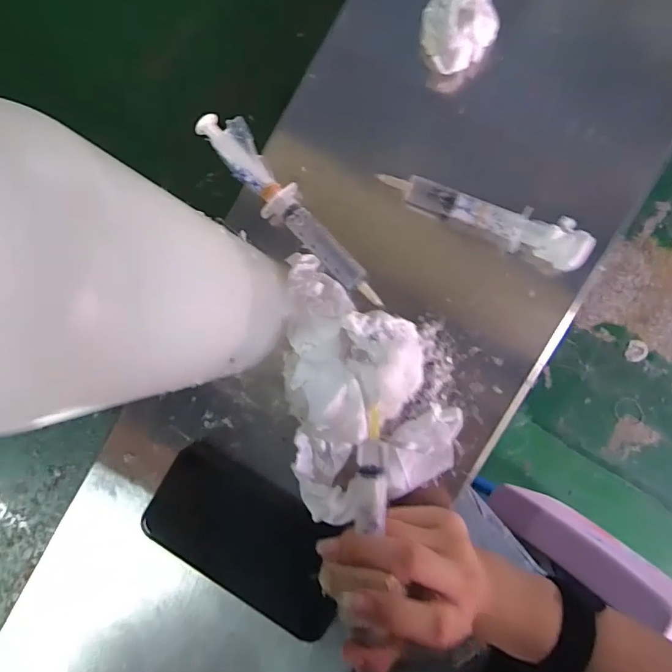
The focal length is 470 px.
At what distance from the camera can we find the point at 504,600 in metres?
0.30

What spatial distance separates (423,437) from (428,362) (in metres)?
0.05

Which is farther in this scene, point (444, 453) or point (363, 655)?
point (444, 453)

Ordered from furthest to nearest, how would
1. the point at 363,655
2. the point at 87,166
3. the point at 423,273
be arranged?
the point at 423,273
the point at 363,655
the point at 87,166

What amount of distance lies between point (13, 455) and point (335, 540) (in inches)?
11.47

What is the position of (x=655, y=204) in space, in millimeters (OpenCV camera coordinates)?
(681, -281, 993)

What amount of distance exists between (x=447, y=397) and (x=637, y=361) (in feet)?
2.92

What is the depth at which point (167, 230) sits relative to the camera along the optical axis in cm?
19.1

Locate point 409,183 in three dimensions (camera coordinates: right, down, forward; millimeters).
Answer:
(48, -99, 305)

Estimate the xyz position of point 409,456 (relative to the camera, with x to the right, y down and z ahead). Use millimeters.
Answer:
(48, 79, 305)

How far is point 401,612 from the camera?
0.22 m

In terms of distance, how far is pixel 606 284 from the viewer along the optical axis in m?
1.00

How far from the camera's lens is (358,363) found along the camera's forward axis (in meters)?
0.28

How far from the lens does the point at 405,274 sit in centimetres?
50.8

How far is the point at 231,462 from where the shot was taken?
33.2 cm

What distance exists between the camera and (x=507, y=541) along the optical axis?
0.50 metres

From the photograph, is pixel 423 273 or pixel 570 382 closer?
pixel 423 273

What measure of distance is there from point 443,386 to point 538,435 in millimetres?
805

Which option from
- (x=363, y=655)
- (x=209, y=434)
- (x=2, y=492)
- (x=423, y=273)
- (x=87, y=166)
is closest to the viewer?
(x=87, y=166)

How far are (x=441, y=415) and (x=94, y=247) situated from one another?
0.23m

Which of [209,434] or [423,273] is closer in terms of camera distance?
[209,434]

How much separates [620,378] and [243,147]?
99.1cm

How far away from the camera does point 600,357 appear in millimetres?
1005
